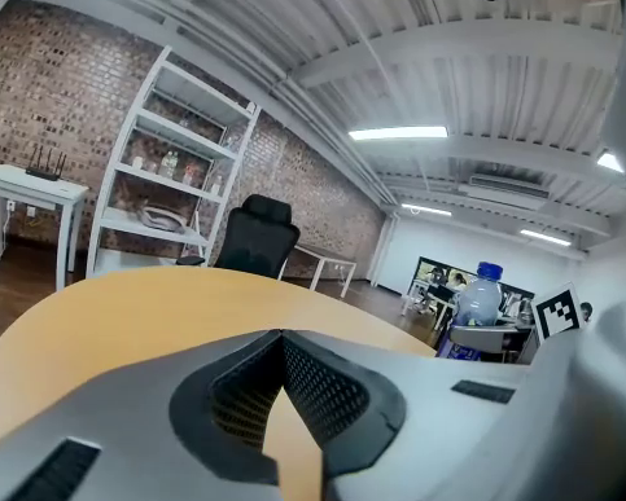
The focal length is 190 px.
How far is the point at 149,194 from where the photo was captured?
1479 millimetres

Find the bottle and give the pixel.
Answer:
(478, 291)

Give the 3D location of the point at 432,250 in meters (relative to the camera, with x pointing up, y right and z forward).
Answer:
(-0.049, 3.389, 5.294)

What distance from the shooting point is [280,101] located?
7.270 ft

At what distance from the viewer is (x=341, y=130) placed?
299.6 cm

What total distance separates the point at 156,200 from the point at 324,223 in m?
2.922

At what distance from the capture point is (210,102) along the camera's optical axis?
1282 millimetres

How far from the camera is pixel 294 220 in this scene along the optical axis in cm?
319.3

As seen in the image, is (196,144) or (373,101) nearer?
(196,144)

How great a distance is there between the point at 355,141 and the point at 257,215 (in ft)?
9.548

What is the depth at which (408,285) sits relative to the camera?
18.339 feet

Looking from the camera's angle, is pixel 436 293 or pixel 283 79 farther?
pixel 436 293

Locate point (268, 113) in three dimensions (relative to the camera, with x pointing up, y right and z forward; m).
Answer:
(1.797, -0.534, 2.156)

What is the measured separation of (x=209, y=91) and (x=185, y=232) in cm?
122.2

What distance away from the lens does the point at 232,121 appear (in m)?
1.598

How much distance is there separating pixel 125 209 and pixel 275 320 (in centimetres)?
196.2

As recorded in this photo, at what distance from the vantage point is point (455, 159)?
111.11 inches
